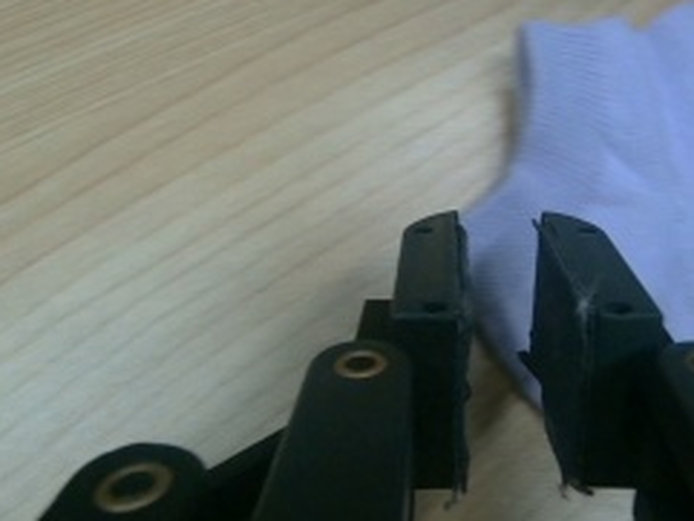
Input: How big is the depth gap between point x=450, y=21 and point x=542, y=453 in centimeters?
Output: about 4.3 centimeters
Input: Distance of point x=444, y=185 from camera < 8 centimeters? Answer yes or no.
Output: no
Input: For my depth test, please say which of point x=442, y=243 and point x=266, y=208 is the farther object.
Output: point x=266, y=208
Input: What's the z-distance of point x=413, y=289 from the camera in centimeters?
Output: about 7.6 centimeters
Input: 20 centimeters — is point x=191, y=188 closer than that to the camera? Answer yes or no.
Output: yes
